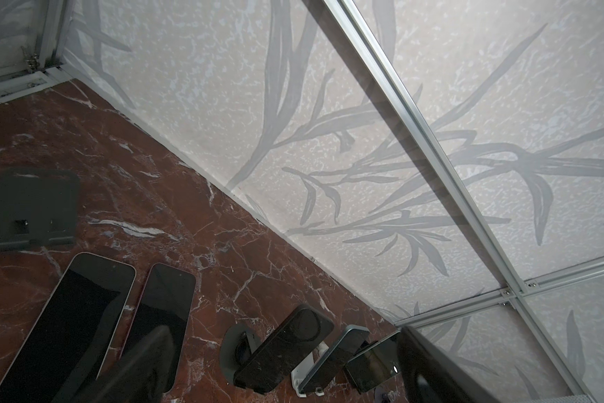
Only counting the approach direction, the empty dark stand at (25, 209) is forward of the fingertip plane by 15.3 centimetres.
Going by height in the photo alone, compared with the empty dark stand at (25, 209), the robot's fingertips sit lower.
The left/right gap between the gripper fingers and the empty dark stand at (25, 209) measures 26.2 centimetres left.
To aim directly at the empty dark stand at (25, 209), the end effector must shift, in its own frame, down.
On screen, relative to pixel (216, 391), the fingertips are higher.
